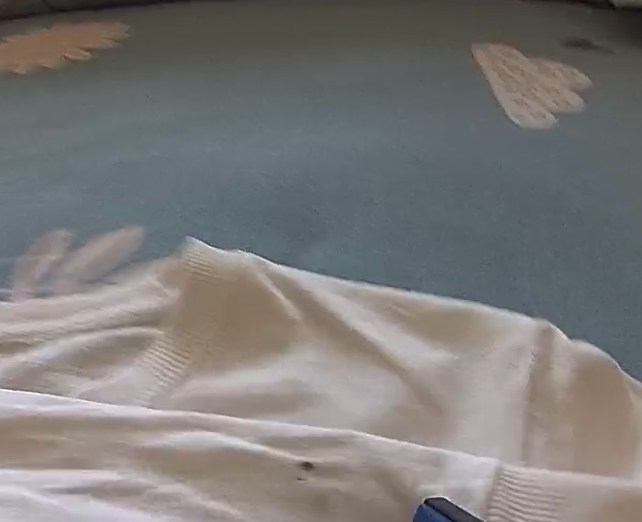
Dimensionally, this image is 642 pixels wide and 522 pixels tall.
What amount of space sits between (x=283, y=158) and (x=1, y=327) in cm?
15.5

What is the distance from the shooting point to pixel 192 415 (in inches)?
7.25

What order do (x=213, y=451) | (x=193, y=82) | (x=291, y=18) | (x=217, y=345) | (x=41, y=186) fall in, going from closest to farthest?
1. (x=213, y=451)
2. (x=217, y=345)
3. (x=41, y=186)
4. (x=193, y=82)
5. (x=291, y=18)

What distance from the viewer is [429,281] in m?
0.24

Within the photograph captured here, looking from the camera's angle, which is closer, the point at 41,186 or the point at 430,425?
the point at 430,425

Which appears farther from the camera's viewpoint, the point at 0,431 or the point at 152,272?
the point at 152,272

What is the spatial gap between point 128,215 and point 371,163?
0.367 feet

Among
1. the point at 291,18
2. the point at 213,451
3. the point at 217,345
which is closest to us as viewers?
the point at 213,451

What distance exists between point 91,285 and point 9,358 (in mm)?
45

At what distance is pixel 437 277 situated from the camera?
0.788ft

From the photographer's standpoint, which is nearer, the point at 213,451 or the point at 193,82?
the point at 213,451

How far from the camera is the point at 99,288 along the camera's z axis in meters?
0.24

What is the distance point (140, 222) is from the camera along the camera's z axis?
28.1 cm

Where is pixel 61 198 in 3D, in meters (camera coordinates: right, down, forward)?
(-0.121, -0.031, 0.307)

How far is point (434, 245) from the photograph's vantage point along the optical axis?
0.26 metres

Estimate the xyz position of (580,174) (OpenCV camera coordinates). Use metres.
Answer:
(0.121, -0.042, 0.301)

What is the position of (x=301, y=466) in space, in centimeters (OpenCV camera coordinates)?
(-0.4, 5.2, 16.9)

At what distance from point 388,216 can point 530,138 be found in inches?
4.26

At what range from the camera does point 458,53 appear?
1.463 ft

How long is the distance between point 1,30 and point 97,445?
596mm

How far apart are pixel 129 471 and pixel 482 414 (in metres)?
0.10

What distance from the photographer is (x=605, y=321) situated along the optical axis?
21.9 cm

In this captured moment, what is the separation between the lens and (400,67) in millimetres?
424
